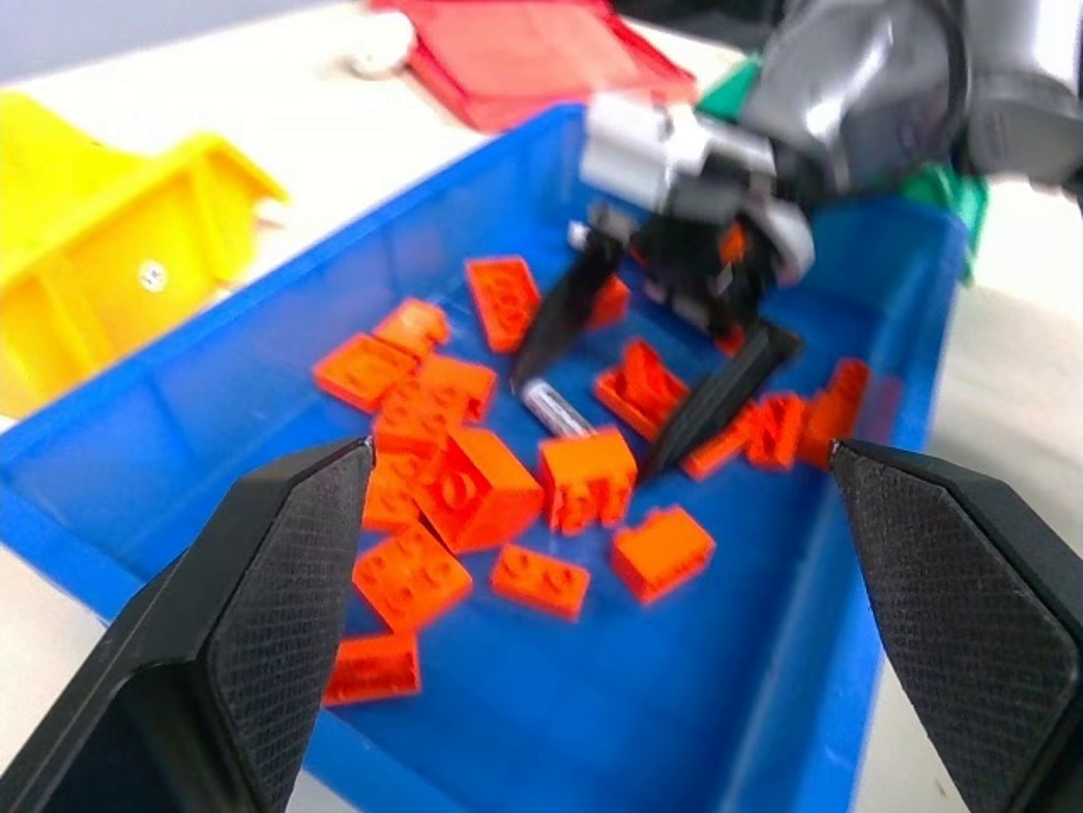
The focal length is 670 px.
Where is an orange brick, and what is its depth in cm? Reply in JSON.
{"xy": [544, 583], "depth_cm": 22.0}
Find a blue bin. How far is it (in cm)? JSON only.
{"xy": [720, 698], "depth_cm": 20.5}
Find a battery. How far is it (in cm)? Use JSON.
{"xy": [547, 405], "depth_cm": 27.3}
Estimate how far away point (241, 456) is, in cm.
25.7
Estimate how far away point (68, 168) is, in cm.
35.2
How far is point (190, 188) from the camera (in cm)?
29.7
